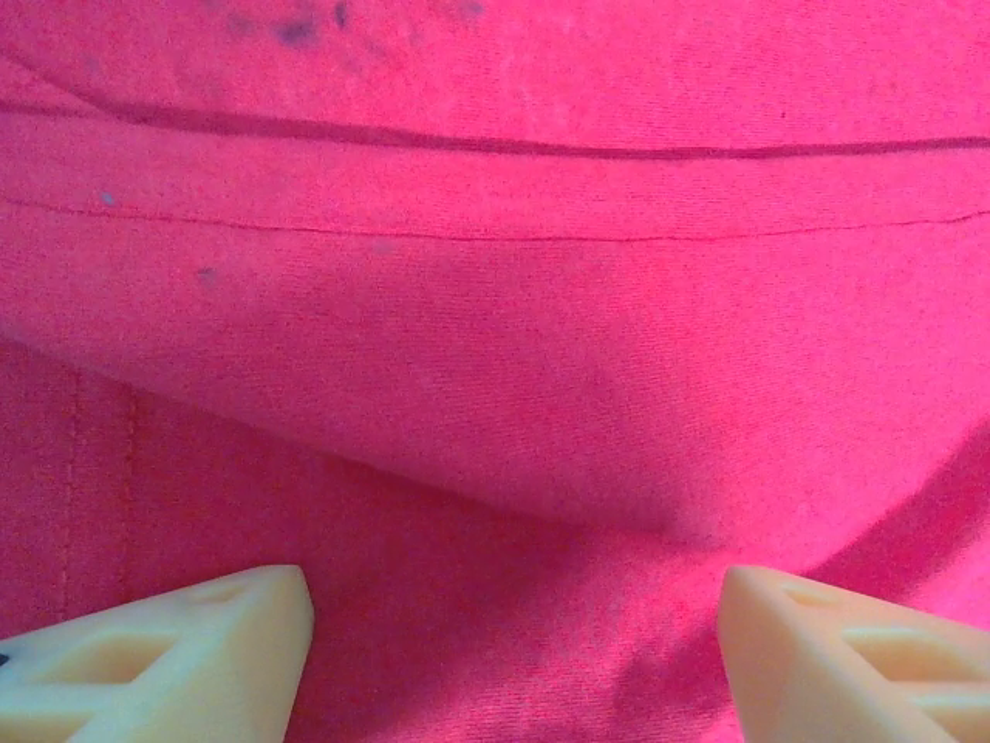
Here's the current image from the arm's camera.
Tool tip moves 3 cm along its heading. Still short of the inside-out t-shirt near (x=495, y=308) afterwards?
No.
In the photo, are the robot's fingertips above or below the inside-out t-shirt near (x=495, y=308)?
Below.
